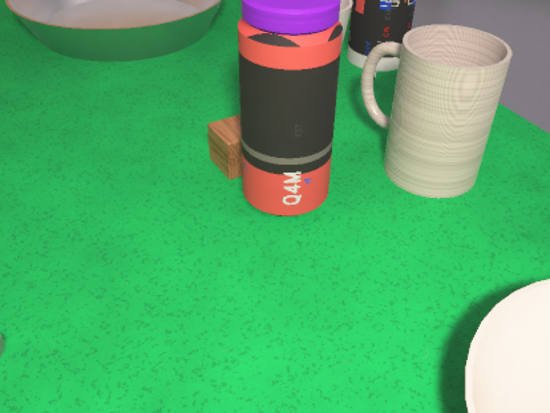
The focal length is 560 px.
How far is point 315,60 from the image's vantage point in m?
0.320

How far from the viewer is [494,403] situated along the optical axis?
268 millimetres

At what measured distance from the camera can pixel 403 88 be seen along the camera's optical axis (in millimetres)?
387

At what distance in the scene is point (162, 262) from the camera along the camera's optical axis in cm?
36.5

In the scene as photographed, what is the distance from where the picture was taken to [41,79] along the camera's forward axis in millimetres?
556

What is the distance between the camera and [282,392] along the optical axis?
0.294 metres

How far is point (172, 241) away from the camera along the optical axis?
14.96 inches

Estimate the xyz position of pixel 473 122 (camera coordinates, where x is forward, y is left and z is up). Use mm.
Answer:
(377, -137, 58)

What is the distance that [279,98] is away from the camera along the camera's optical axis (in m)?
0.333

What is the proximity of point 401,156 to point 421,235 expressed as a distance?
64mm

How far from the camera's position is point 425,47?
412 millimetres

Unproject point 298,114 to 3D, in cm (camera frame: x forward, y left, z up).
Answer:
(34.0, -1.4, 5.6)

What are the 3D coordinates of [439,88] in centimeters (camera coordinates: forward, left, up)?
(36.3, -10.9, 7.8)
